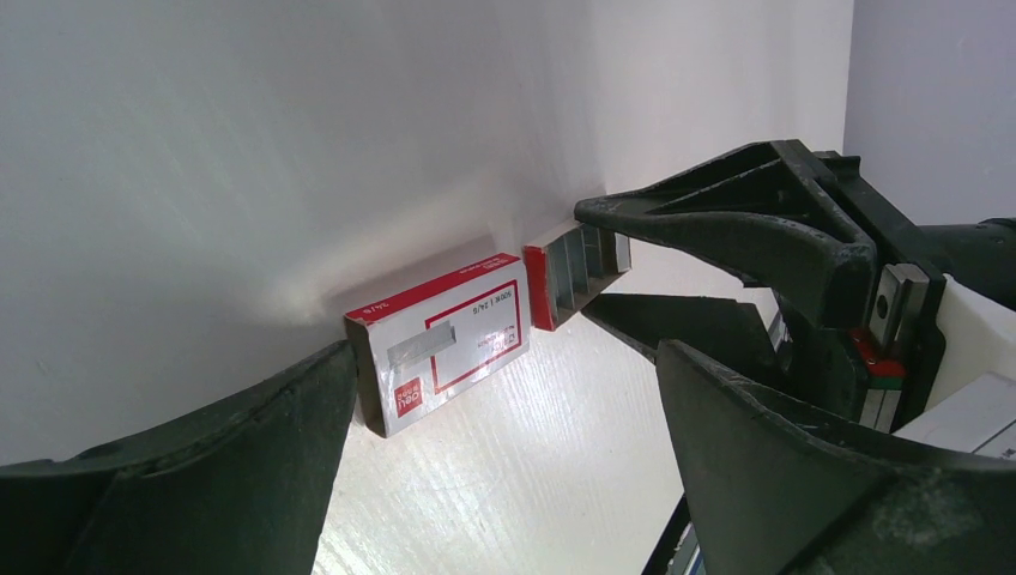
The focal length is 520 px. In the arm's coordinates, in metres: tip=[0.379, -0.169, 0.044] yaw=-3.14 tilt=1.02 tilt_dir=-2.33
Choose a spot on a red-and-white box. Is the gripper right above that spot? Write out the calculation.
Red-and-white box: pixel (435, 336)
Where the gripper would land: (447, 335)
Gap right in the image ≈ -0.005 m
Gap up in the image ≈ 0.000 m
Image right, in the arm's axes = (cos(yaw), sin(yaw)) = (cos(-3.14), sin(-3.14)) = (-1.000, -0.002)
Image up, in the arm's axes = (-sin(yaw), cos(yaw)) = (0.002, -1.000)
Move = gap right × image right + gap up × image up = -0.005 × (-1.000, -0.002) + 0.000 × (0.002, -1.000) = (0.005, 0.000) m
New position = tip + move = (0.379, -0.169) + (0.005, 0.000) = (0.384, -0.169) m
Length of the move = √(0.005² + 0.000²) = 0.005 m
Lined up (within 0.02 m)? 0.005 < 0.02, so yes
